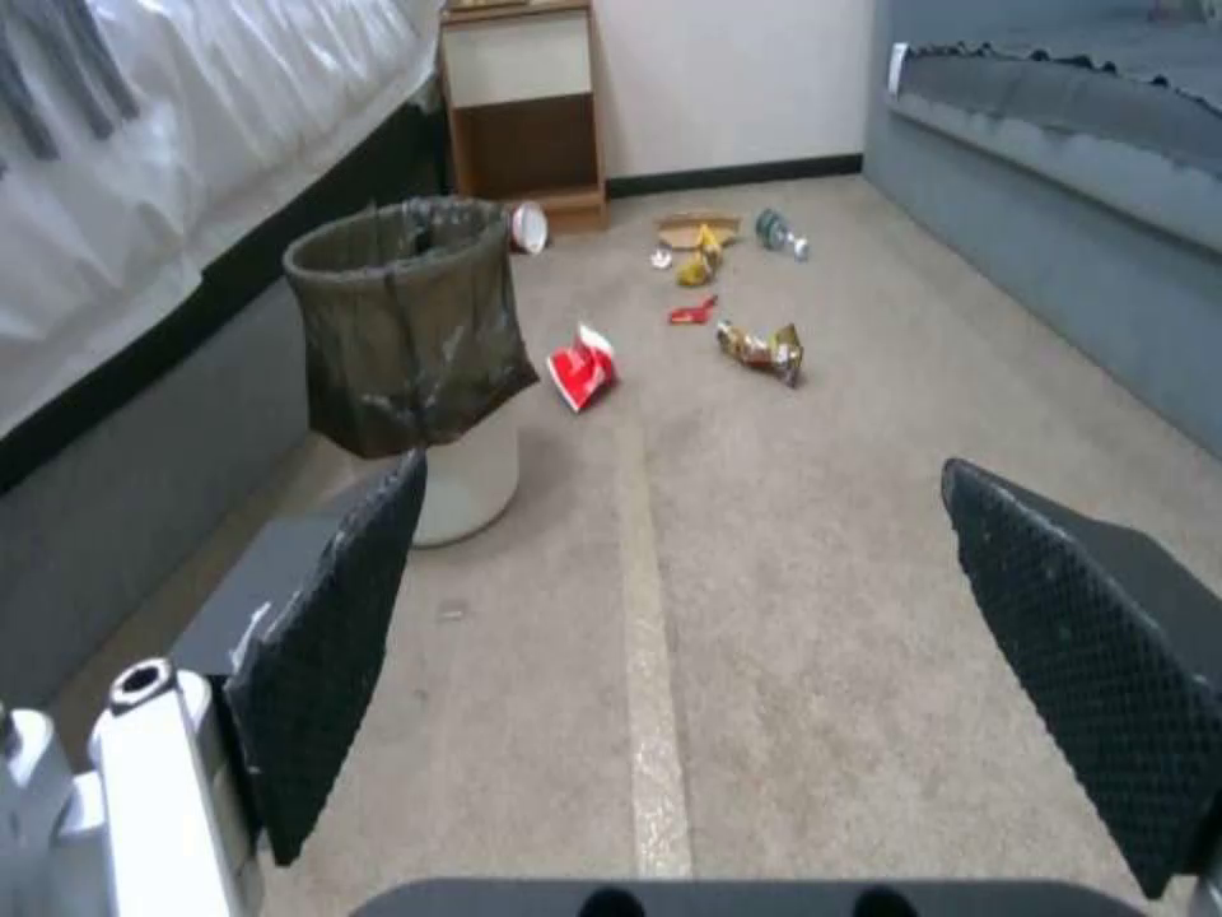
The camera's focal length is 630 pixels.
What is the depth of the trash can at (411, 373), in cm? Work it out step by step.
Real size ≈ 24.1 cm
Edge pixels: (308, 393), (525, 351)
Size in the image = sqrt((525 - 308)^2 + (393 - 351)^2) = 221 px
Distance from the camera = focal length * real size / size in the image = 630 * 24.1 / 221 = 68.7 cm
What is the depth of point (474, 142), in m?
1.758
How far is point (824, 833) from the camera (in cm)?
44.2
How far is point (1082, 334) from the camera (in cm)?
94.0
